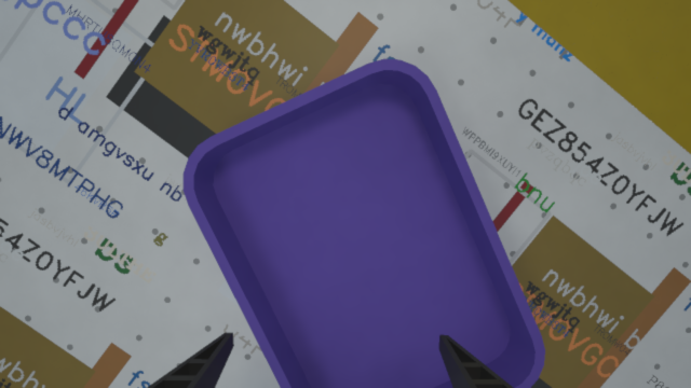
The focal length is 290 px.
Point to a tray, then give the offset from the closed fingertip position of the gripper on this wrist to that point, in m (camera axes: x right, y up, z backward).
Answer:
(361, 237), offset (0.017, 0.023, -0.134)

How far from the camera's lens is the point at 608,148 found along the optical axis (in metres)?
0.257

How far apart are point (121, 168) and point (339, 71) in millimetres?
205

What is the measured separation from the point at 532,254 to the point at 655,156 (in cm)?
13.7

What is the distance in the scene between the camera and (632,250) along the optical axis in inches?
10.38

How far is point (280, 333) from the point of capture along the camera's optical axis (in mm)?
253

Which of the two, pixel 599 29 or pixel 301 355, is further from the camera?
pixel 599 29

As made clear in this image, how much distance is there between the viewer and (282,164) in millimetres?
250

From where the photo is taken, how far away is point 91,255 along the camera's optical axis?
25.7cm

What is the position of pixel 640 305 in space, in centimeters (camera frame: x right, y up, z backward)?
(27.0, -10.2, -26.7)

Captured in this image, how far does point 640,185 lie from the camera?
0.260m

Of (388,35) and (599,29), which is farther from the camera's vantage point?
(599,29)

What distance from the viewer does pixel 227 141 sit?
0.217 m

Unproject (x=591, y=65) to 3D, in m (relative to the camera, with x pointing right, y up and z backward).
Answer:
(0.882, 0.463, -1.050)

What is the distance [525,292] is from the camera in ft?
0.869

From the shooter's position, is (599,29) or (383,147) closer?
(383,147)

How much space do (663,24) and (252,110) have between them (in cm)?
154.7

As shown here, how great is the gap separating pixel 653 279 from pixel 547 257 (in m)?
0.101
